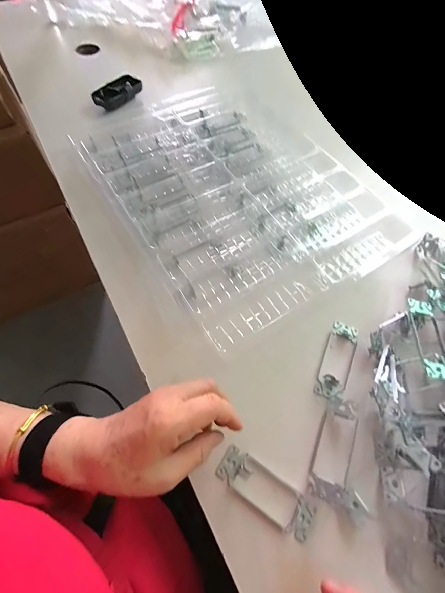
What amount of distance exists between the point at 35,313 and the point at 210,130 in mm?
1109

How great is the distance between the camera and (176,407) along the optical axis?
0.767 feet

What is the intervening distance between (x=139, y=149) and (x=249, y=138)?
0.193 m

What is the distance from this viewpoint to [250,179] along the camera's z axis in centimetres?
43.3

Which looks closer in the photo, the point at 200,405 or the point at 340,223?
the point at 200,405

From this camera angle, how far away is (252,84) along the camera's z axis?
0.692 metres

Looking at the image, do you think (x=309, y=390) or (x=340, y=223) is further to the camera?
(x=340, y=223)

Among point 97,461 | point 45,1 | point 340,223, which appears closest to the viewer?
point 97,461

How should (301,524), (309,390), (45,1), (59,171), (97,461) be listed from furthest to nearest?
(45,1)
(59,171)
(309,390)
(301,524)
(97,461)

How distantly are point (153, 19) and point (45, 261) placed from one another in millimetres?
847

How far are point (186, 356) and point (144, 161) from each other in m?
0.326

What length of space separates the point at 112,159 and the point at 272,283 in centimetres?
32.4

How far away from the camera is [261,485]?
0.942 feet

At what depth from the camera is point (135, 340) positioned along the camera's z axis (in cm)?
36.9

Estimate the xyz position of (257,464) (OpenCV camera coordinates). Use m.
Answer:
(0.039, 0.184, 0.295)

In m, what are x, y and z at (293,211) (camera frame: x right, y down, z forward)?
(0.111, -0.133, 0.420)

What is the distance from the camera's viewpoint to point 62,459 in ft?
0.740

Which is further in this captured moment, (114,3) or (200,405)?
(114,3)

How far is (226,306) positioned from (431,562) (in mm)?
326

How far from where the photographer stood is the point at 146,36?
0.690 m

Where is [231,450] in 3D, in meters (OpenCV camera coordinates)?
(0.010, 0.170, 0.299)

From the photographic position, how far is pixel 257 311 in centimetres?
34.1

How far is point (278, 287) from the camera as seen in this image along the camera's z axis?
0.357 metres
